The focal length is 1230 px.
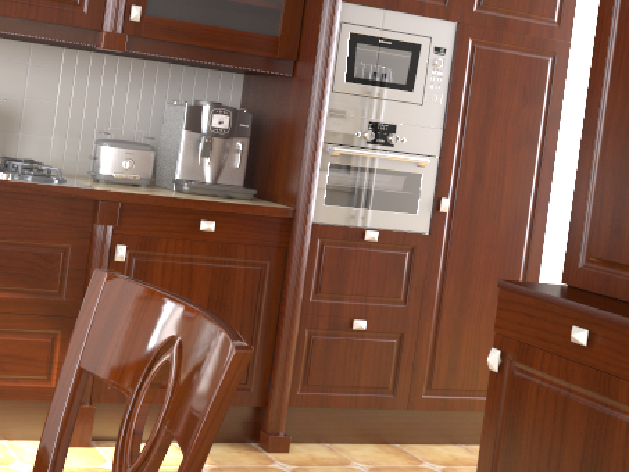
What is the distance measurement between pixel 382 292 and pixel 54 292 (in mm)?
1171

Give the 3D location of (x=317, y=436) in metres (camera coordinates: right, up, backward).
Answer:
(0.01, -0.69, -4.34)

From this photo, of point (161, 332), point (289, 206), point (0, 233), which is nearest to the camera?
point (161, 332)

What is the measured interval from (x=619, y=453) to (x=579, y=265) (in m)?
0.54

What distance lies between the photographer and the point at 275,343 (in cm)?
420

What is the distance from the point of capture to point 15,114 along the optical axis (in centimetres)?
427

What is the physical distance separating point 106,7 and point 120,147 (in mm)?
484

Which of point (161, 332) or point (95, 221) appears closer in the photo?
point (161, 332)

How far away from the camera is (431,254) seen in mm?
4425

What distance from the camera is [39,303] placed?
3.81 metres

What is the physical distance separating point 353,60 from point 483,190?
0.72m

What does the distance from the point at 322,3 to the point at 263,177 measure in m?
0.70

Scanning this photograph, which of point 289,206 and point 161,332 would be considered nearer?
point 161,332

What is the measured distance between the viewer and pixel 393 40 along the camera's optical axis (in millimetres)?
4249

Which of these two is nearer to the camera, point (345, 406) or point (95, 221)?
point (95, 221)

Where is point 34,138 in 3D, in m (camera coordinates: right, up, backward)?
(-0.99, 0.35, -4.31)

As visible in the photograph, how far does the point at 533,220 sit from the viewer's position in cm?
461

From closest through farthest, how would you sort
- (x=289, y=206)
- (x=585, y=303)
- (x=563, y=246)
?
(x=585, y=303), (x=289, y=206), (x=563, y=246)

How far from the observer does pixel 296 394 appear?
4.26m

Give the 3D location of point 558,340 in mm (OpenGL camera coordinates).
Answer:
(527, -224, -2696)

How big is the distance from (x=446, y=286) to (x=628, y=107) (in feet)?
5.78

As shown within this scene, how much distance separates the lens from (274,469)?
3.95 metres

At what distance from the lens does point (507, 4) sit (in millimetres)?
4426
